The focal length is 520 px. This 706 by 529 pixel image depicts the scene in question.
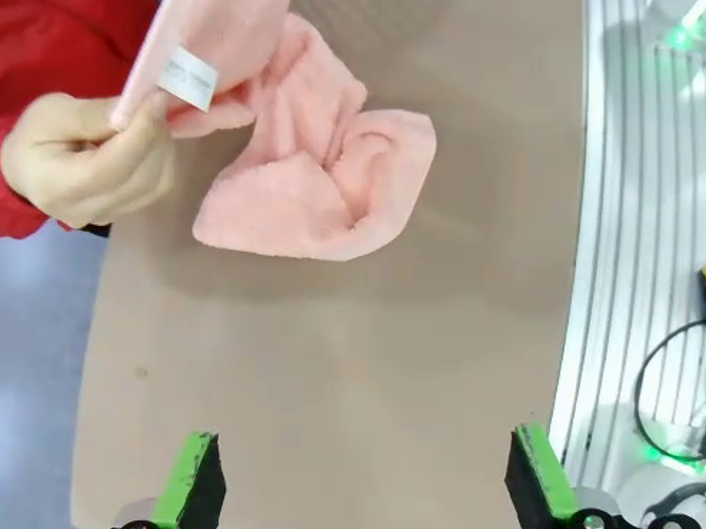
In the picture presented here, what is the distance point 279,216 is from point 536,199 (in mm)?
289

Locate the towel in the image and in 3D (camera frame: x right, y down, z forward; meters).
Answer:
[329,176], at (-0.027, -0.099, 0.578)

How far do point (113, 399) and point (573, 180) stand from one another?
643 mm

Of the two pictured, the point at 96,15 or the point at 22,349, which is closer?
the point at 96,15

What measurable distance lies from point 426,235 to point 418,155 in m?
0.094

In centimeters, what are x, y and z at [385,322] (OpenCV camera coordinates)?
(3.6, 6.4, 57.5)

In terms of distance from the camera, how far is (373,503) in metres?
0.538

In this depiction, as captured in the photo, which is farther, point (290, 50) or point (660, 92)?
point (660, 92)

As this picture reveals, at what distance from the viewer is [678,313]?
0.630 metres

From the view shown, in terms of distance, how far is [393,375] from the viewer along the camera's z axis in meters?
0.561

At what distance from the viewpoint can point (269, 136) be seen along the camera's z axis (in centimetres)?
57.6

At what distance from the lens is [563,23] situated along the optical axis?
596mm

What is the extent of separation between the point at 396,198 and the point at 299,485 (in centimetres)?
34.8

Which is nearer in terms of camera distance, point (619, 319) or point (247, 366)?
point (247, 366)

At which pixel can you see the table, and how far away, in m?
(342, 375), 0.574 m

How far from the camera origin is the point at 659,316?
25.03 inches

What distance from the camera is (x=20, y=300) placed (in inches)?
69.40

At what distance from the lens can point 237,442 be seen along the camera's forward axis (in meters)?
0.584

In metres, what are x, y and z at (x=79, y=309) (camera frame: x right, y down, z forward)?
(-0.986, 0.149, 1.687)
